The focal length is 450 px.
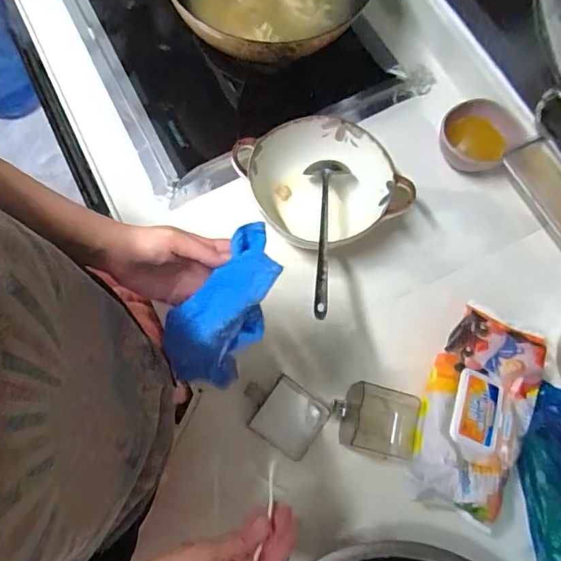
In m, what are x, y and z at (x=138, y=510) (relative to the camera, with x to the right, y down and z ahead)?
(-0.130, 0.211, 0.388)

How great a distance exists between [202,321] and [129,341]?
73 mm

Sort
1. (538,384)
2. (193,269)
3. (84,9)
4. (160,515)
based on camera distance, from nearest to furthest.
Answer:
(193,269) → (160,515) → (538,384) → (84,9)

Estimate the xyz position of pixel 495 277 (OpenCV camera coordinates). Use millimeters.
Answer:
(311, -2, 709)

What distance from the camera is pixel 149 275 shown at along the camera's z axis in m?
0.456

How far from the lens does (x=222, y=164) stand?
0.696m

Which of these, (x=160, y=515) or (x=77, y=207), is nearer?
(x=77, y=207)

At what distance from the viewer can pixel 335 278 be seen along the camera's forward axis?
0.670m

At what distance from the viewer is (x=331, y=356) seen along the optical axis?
62.4 cm

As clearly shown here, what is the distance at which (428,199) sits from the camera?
2.337 feet

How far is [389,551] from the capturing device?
49.6cm

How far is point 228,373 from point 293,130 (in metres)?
0.367

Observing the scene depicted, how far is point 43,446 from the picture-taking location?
248mm

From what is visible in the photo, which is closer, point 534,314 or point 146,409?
point 146,409

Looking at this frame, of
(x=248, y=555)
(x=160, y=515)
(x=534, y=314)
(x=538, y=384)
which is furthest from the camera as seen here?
(x=534, y=314)

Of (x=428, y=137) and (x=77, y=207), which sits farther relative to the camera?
(x=428, y=137)

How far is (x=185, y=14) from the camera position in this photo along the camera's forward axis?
0.627 m

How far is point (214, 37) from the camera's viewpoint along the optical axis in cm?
63.1

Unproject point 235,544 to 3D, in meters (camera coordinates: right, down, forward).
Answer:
(-0.036, 0.211, 0.346)

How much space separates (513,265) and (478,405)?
0.235 m

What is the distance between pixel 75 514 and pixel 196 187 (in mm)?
534

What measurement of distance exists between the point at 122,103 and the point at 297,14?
30.8cm

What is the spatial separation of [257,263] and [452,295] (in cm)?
38.5
